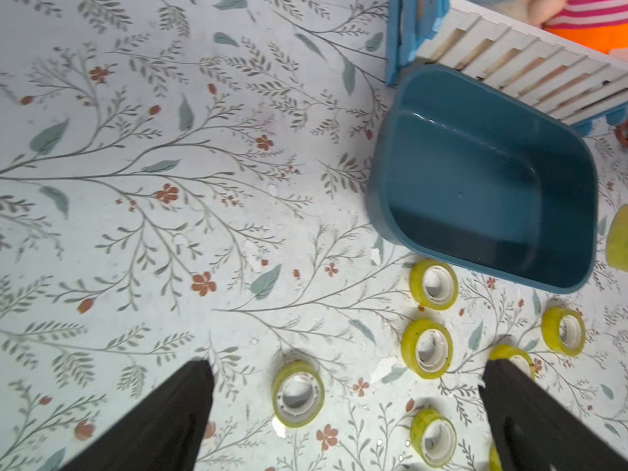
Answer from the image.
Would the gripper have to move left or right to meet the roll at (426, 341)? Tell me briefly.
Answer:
The roll at (426, 341) lies to the gripper's right.
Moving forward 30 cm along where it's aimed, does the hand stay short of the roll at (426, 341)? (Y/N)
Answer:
N
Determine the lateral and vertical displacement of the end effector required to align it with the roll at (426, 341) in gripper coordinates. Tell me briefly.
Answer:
You'd move 7.1 cm right and 16.4 cm down.
